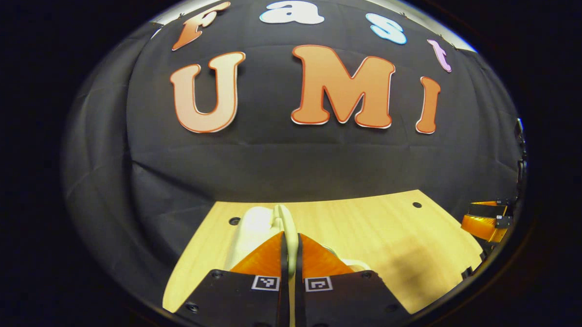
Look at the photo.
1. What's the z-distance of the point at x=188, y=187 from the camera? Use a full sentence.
The point at x=188, y=187 has a depth from the camera of 63.1 cm.
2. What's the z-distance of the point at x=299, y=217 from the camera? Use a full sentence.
The point at x=299, y=217 has a depth from the camera of 58.4 cm.
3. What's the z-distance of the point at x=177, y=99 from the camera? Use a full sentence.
The point at x=177, y=99 has a depth from the camera of 44.2 cm.
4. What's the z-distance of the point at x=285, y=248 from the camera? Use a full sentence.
The point at x=285, y=248 has a depth from the camera of 10.7 cm.
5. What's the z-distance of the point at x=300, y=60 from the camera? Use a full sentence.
The point at x=300, y=60 has a depth from the camera of 39.6 cm.
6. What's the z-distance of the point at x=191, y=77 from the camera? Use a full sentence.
The point at x=191, y=77 has a depth from the camera of 40.5 cm.
